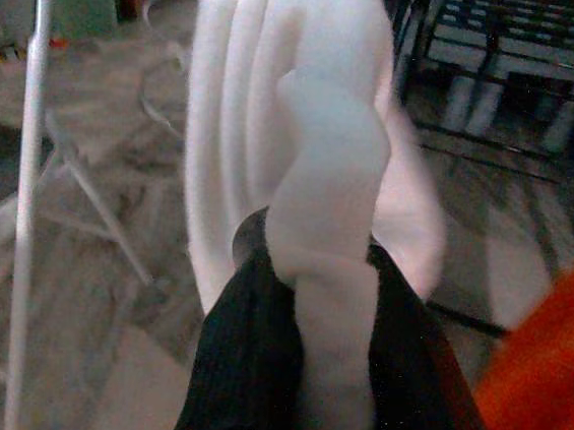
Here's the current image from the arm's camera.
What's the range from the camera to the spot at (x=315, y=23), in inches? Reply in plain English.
The spot at (x=315, y=23) is at a depth of 2.9 inches.
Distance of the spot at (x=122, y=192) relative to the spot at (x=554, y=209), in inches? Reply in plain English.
From the spot at (x=554, y=209) to the spot at (x=122, y=192) it is 47.1 inches.
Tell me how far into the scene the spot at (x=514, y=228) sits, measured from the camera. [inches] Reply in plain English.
From the look of it, the spot at (x=514, y=228) is 43.4 inches from the camera.
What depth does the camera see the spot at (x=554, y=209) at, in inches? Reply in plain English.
The range from the camera to the spot at (x=554, y=209) is 46.2 inches.
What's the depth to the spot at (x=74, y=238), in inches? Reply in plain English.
Along the camera's viewing axis, the spot at (x=74, y=238) is 37.6 inches out.
